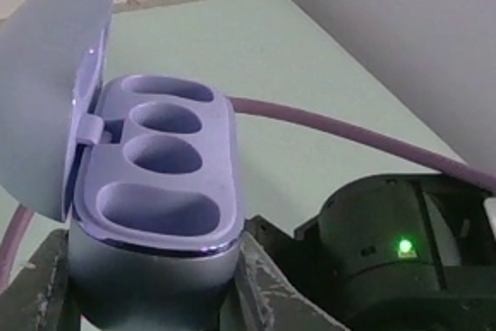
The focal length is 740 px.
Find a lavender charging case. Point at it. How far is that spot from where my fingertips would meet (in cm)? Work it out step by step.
Where the fingertips would meet: at (158, 249), depth ≈ 14.9 cm
Lavender charging case: at (114, 155), depth ≈ 12.4 cm
Ahead = object depth - fingertip depth = 12.4 - 14.9 = -2.5 cm
Right of the fingertips ≈ -0.7 cm
Down from the fingertips ≈ -1.9 cm
Distance = sqrt(ahead^2 + right^2 + down^2) = sqrt((-2.5)^2 + (-0.7)^2 + (-1.9)^2) = 3.2 cm
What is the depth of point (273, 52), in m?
0.901
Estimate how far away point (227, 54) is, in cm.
86.0
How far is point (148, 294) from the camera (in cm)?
11.4
